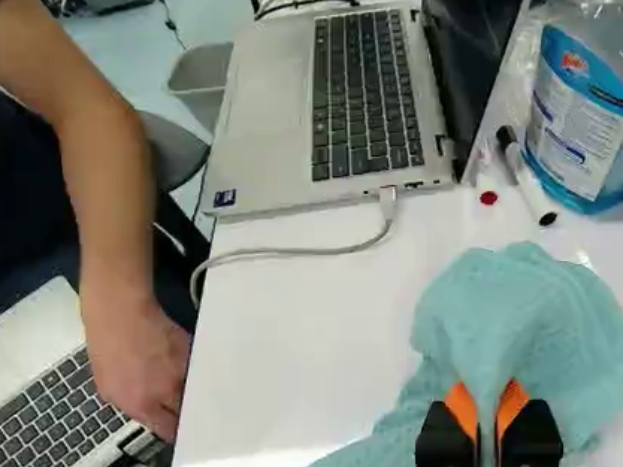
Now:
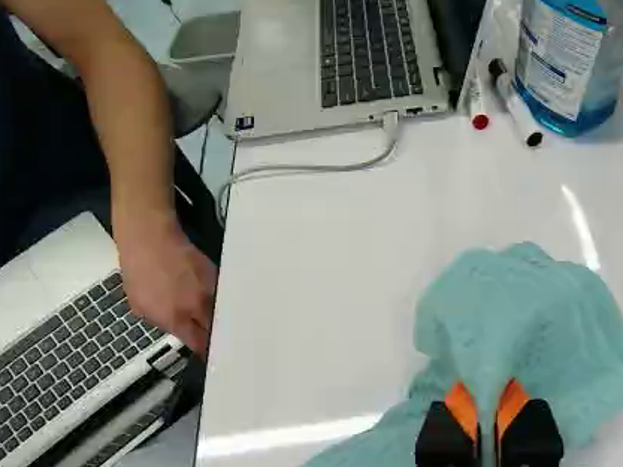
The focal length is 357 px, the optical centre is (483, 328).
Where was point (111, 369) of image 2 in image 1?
[79, 455]
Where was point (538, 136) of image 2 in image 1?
[552, 216]
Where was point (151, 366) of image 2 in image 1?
[122, 451]
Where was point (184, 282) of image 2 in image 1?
[155, 366]
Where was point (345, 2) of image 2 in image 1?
[342, 57]
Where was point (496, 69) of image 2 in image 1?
[505, 137]
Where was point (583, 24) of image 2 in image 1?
[607, 109]
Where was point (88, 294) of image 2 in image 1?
[58, 370]
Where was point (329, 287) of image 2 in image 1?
[312, 401]
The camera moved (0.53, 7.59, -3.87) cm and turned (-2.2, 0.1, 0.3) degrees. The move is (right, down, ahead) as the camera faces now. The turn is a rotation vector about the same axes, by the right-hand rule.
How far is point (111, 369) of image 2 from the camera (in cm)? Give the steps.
Same point in image 1: (79, 455)
Lens distortion: too large to triangulate
Depth by eye ~ 40.3 cm
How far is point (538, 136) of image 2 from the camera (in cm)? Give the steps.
Same point in image 1: (552, 216)
Lens distortion: small
Corrected for the turn = (552, 216) rotated by (2.2, -0.1, -0.3) degrees = (552, 200)
Shift in y = 200 - 136 = 64 px
Pixels from centre = 200 - 328 = -128 px
Depth = (focal length * move down - pixels from centre * move ahead) / shift = (357 * 7.59 - (-128) * (-3.87)) / 64 = (2709.63 - 495.36) / 64 = 2214.27 / 64 = 34.6 cm
